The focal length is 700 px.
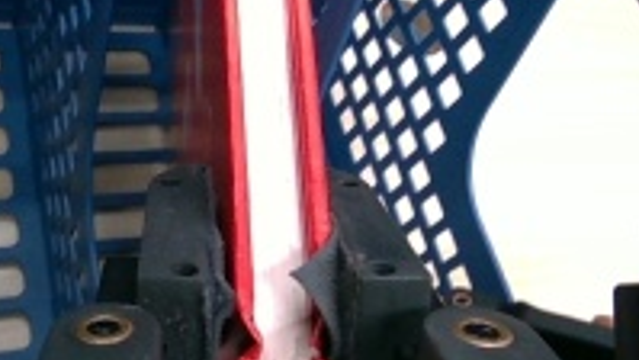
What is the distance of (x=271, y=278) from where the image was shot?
8.9 centimetres

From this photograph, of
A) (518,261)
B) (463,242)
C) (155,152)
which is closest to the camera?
(463,242)

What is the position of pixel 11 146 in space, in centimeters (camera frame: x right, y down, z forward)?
(-14.7, -1.6, 31.6)

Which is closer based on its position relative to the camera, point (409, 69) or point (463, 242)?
point (463, 242)

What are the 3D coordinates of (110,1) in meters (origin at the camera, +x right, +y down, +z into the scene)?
(-0.059, -0.051, 0.192)

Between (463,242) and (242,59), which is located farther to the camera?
(463,242)

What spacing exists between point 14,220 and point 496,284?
211 mm

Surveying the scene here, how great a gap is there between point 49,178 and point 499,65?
7.53 inches

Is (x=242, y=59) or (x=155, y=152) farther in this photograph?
(x=155, y=152)

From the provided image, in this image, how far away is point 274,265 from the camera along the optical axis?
90mm

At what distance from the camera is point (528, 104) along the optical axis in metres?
0.503

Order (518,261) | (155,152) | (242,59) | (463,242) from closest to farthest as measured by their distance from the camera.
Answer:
(242,59) → (463,242) → (155,152) → (518,261)

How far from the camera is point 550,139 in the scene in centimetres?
49.4

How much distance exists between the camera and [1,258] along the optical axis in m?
0.289

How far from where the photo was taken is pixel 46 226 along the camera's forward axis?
0.295 m

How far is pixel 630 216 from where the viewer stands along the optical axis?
0.491 metres

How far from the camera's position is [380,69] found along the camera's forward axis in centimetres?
35.6

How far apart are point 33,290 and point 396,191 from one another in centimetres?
17.7

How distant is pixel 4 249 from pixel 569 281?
32.1 cm

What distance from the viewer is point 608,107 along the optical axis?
53.9cm

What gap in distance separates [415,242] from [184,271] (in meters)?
0.272

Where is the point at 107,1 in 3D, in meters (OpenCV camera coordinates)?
(-0.061, -0.051, 0.194)

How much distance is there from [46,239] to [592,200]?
1.138 feet
